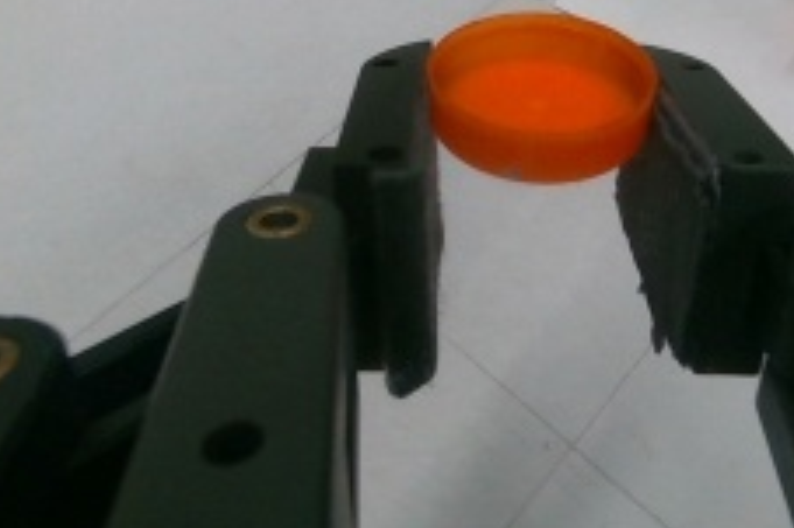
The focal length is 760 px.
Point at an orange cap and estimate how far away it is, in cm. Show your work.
Pixel: (543, 82)
Endpoints: (431, 97), (652, 97)
Apparent size = 652 - 431 = 221 px
Physical size ≈ 3.0 cm
Distance = focal length * physical size / apparent size = 760 * 3.0 / 221 = 10.3 cm
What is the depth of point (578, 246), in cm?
17.3
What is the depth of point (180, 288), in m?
0.163
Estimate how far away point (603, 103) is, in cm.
10.7
